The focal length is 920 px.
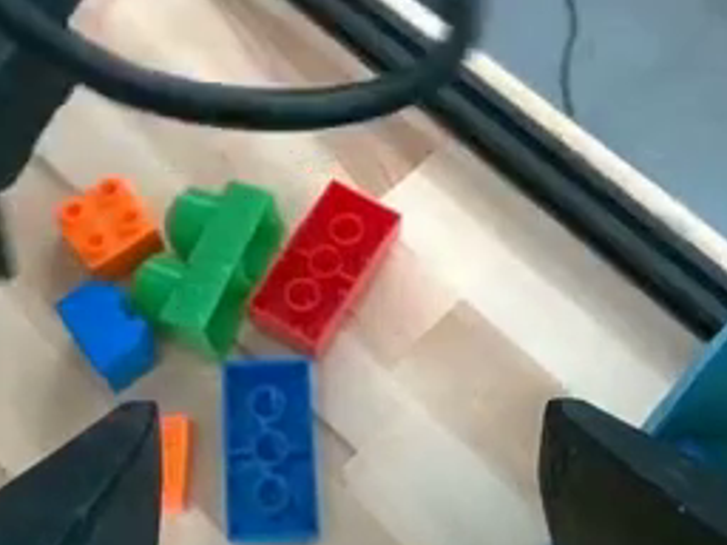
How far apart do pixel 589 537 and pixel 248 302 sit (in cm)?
25.9

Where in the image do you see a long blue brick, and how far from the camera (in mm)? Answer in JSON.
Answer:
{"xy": [268, 449], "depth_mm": 327}

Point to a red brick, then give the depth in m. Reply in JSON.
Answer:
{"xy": [333, 254], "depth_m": 0.353}

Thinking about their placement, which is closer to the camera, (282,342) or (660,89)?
(282,342)

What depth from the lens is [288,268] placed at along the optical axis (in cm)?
35.4

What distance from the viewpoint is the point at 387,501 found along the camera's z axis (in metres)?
0.339

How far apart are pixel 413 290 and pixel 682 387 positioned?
148 millimetres

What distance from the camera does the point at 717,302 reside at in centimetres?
36.1

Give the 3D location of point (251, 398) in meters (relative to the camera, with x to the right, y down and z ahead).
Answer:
(-0.041, 0.045, 0.331)

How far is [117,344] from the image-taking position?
0.336 metres

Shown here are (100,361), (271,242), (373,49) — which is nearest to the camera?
(100,361)

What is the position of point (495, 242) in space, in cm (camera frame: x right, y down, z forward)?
(5.3, -1.2, 38.4)

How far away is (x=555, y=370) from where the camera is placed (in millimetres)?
362

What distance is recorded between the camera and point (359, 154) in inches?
15.70

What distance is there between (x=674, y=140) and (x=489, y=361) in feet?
3.731

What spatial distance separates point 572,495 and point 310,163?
0.309 m

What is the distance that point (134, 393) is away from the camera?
35.2 cm

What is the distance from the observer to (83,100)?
1.330 ft

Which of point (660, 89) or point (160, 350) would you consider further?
point (660, 89)
